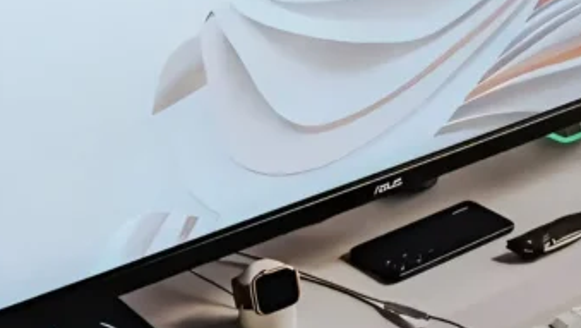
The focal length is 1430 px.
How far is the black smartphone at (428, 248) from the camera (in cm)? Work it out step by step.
Opposite edges: (359, 270), (498, 213)
Real size across the view: about 14.3 cm
Apparent size = sqrt((498 - 359)^2 + (270 - 213)^2) = 150 px
Depth = focal length * real size / apparent size = 1430 * 14.3 / 150 = 136.3 cm
